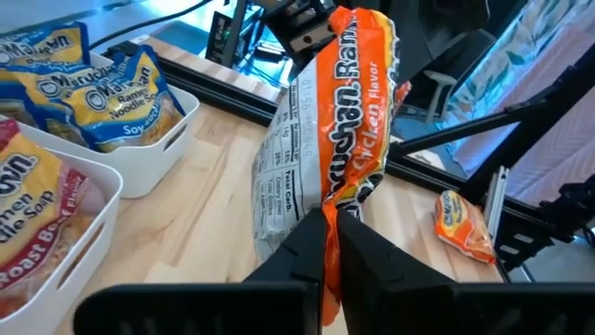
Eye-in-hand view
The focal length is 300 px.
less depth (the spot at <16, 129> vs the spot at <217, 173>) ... the spot at <16, 129>
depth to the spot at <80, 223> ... 23.3 cm
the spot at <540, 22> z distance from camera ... 312.1 cm
